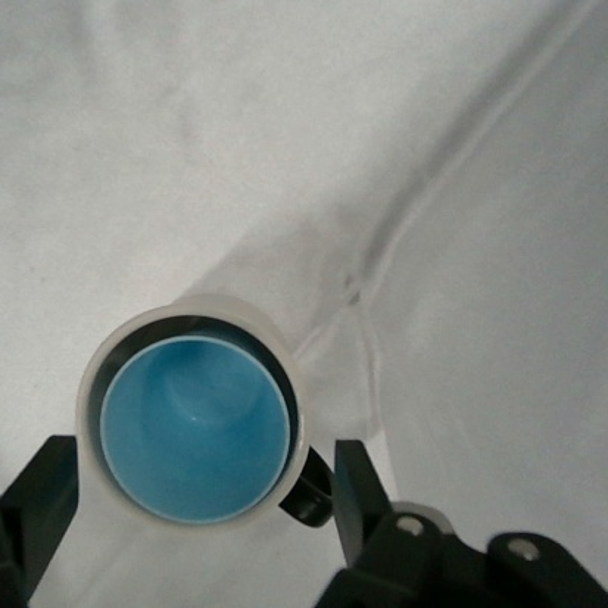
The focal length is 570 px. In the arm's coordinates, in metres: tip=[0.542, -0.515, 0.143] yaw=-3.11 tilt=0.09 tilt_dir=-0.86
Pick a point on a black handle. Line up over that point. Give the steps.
Black handle: at (306, 504)
Going straight down, the gripper lands at: (235, 381)
Gap right in the image ≈ 0.033 m
Gap up in the image ≈ -0.051 m
Image right, in the arm's axes = (cos(yaw), sin(yaw)) = (cos(-3.11), sin(-3.11)) = (-1.000, -0.032)
Image up, in the arm's axes = (-sin(yaw), cos(yaw)) = (0.032, -1.000)
Move = gap right · image right + gap up · image up = 0.033 · (-1.000, -0.032) + (-0.051) · (0.032, -1.000) = (-0.035, 0.050) m
New position = tip + move = (0.542, -0.515) + (-0.035, 0.050) = (0.507, -0.465) m
Distance to move = √((-0.035)² + 0.050²) = 0.061 m
Lined up to begin with (within 0.02 m)? 0.061 ≥ 0.02, so no
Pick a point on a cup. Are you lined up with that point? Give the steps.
Cup: at (193, 430)
Going straight down, the gripper lands at: (235, 381)
Gap right in the image ≈ -0.019 m
Gap up in the image ≈ -0.020 m
Image right, in the arm's axes = (cos(yaw), sin(yaw)) = (cos(-3.11), sin(-3.11)) = (-1.000, -0.032)
Image up, in the arm's axes = (-sin(yaw), cos(yaw)) = (0.032, -1.000)
Move = gap right · image right + gap up · image up = -0.019 · (-1.000, -0.032) + (-0.020) · (0.032, -1.000) = (0.018, 0.021) m
New position = tip + move = (0.542, -0.515) + (0.018, 0.021) = (0.560, -0.494) m
Distance to move = √(0.018² + 0.021²) = 0.028 m
Lined up (within 0.02 m)? 0.028 ≥ 0.02, so no
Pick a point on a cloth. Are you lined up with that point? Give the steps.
Cloth: at (402, 125)
Going straight down, the gripper lands at: (235, 381)
Gap right in the image ≈ 0.089 m
Gap up in the image ≈ 0.129 m
Image right, in the arm's axes = (cos(yaw), sin(yaw)) = (cos(-3.11), sin(-3.11)) = (-1.000, -0.032)
Image up, in the arm's axes = (-sin(yaw), cos(yaw)) = (0.032, -1.000)
Move = gap right · image right + gap up · image up = 0.089 · (-1.000, -0.032) + 0.129 · (0.032, -1.000) = (-0.085, -0.132) m
New position = tip + move = (0.542, -0.515) + (-0.085, -0.132) = (0.457, -0.647) m
Distance to move = √((-0.085)² + (-0.132)²) = 0.157 m
Lined up (within 0.02 m)? 0.157 ≥ 0.02, so no
